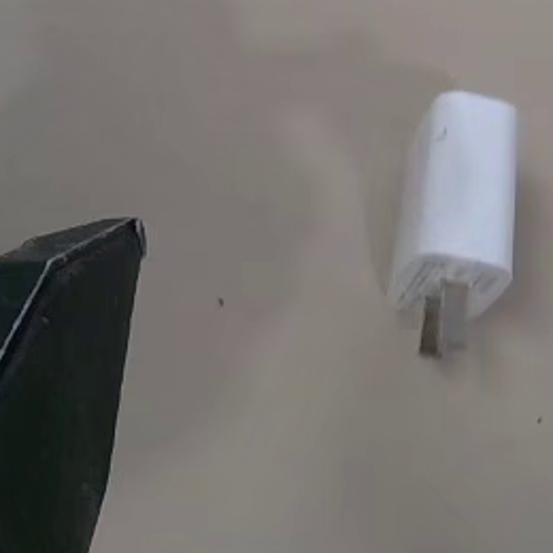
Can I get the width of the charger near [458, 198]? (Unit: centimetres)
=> 3.0 cm or so.
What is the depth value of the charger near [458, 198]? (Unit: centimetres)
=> Its depth is about 21.2 cm.
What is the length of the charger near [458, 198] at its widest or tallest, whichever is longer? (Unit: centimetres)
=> 7.1 cm, roughly.
